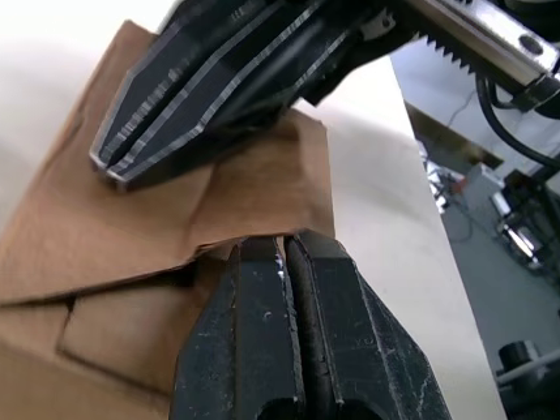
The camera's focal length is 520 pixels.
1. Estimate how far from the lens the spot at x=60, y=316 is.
0.080 meters.
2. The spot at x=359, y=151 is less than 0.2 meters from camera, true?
No.
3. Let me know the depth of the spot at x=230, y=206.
0.110 meters.
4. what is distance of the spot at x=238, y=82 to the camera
0.105 meters.
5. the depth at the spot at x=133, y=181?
0.098 meters.
